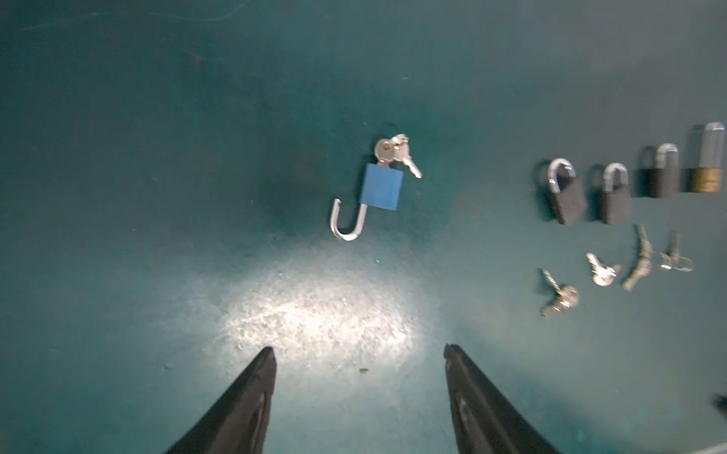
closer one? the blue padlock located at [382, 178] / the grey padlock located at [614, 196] blue padlock
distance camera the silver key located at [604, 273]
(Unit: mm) 256
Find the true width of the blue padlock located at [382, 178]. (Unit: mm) 24
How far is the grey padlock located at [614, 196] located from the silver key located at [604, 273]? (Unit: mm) 75
